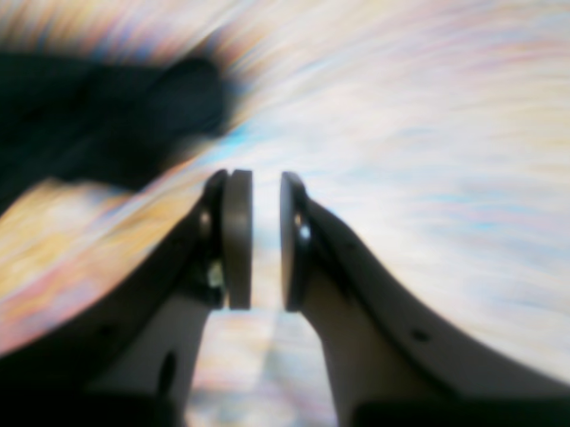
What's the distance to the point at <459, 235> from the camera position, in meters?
0.209 meters
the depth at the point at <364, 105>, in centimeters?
24.3 centimeters
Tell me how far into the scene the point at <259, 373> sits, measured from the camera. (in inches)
7.6 inches
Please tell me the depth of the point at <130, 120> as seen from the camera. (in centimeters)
24.7 centimeters
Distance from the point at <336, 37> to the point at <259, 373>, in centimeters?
25.5 centimeters
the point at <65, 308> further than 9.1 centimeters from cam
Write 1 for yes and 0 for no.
1
